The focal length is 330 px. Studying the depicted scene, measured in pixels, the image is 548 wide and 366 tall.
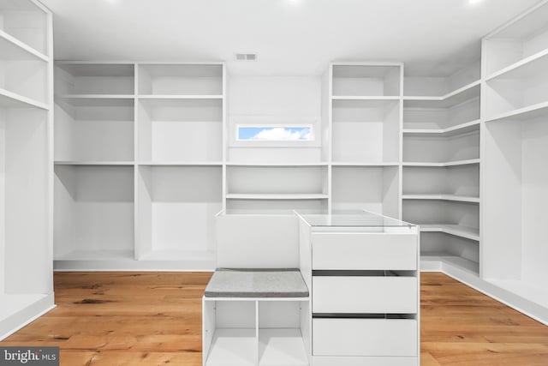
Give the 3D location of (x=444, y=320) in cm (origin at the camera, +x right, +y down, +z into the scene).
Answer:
(128, 102, 248)

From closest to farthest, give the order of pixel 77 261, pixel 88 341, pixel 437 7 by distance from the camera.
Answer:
pixel 88 341
pixel 437 7
pixel 77 261

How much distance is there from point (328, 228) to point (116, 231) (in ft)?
10.7

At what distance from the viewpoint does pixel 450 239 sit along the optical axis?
414cm

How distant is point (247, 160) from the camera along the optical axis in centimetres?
416

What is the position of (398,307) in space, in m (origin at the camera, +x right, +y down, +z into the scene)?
(0.66, 0.66, 1.76)

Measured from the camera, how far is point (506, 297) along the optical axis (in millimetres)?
2803

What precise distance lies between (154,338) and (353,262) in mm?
1401

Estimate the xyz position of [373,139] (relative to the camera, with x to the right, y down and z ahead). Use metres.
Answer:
(1.26, -0.55, 4.19)

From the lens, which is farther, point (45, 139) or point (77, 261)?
point (77, 261)

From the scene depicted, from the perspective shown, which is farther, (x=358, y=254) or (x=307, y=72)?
(x=307, y=72)

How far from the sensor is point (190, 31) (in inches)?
119

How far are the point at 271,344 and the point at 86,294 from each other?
196 centimetres

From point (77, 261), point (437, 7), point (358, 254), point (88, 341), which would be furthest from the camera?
point (77, 261)

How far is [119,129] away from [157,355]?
2968mm

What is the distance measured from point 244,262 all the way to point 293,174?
6.84 ft

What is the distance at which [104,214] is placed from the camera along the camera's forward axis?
13.5 ft

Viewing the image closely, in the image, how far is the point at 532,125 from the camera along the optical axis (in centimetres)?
296

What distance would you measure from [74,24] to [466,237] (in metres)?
4.18

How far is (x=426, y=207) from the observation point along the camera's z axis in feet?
13.8

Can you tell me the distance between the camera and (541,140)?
9.50ft

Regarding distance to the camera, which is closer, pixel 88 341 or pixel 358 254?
pixel 358 254

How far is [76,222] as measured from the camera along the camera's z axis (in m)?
4.09
